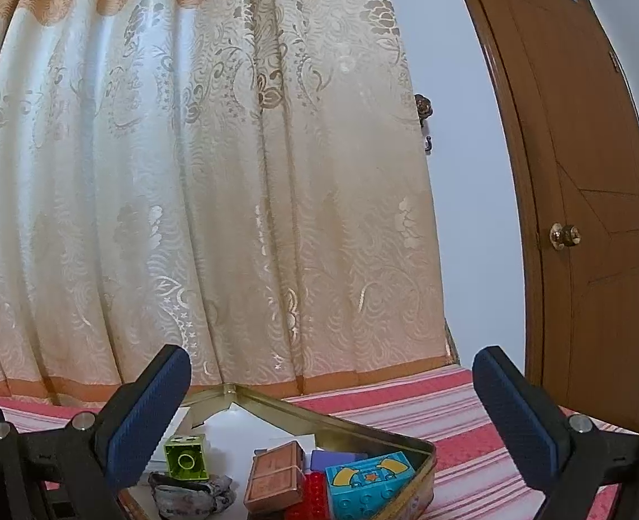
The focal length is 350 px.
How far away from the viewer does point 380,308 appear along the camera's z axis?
1.662 feet

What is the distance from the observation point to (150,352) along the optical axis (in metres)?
0.439

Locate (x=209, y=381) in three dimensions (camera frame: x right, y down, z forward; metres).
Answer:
(-0.159, 0.175, 0.456)

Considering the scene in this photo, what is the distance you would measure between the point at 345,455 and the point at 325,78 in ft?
1.593

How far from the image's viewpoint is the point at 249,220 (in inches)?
18.12

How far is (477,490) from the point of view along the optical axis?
21.8 cm

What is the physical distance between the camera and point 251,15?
17.29 inches

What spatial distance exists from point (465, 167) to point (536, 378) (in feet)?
1.702

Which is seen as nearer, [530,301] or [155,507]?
[155,507]

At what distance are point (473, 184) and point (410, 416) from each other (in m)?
0.469

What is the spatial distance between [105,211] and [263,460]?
15.65 inches

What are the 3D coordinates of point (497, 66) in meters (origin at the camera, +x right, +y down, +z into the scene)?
(0.432, -0.470, 0.660)

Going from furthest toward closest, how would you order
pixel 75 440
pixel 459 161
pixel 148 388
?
pixel 459 161 → pixel 148 388 → pixel 75 440

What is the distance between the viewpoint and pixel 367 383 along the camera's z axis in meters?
0.510

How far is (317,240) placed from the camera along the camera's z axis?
18.36 inches

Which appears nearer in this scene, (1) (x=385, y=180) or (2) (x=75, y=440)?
(2) (x=75, y=440)

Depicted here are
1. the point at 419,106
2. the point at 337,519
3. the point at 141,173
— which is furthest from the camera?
the point at 419,106

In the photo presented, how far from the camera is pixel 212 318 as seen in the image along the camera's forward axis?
483 mm

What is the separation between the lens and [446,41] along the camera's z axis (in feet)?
2.083

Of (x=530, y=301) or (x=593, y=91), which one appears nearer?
(x=530, y=301)

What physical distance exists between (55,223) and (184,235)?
0.686ft

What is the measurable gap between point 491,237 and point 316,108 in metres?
0.434

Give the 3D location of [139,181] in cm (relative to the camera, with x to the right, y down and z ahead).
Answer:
(-25.1, -10.7, 42.3)
